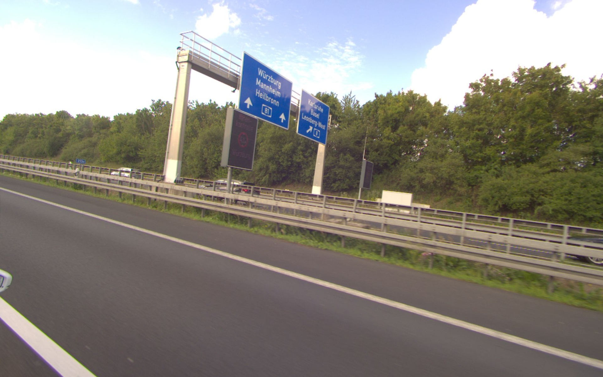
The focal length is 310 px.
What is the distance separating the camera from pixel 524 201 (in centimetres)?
2399

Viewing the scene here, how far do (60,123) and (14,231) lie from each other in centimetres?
9099

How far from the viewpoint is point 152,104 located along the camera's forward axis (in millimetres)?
56003

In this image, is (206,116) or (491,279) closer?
(491,279)

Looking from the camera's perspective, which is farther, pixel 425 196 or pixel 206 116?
pixel 206 116

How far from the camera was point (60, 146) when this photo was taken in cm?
7071

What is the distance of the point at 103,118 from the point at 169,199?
72.4 meters

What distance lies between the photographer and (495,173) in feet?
89.9

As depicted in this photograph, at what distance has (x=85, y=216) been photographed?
954 centimetres

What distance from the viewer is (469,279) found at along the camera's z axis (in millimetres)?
7619

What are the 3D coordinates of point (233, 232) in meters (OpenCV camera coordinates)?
(-2.33, 1.14, 10.37)

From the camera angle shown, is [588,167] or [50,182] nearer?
[50,182]

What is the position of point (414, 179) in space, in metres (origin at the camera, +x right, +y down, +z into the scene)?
(10.83, -1.62, 29.97)

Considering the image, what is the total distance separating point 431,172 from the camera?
96.3ft

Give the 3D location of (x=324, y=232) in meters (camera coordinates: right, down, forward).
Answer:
(0.73, 1.15, 10.42)

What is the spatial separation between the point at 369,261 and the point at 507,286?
3.22m

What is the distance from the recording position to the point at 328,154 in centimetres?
3316

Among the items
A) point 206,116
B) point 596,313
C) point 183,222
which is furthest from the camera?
point 206,116

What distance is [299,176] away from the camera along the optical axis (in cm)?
3652

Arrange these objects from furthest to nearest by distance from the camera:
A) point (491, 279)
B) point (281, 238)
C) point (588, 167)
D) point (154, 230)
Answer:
point (588, 167) > point (281, 238) > point (154, 230) > point (491, 279)

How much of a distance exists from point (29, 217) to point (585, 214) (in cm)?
3106

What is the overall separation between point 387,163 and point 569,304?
94.7 ft

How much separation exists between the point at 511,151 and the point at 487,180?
14.8 feet
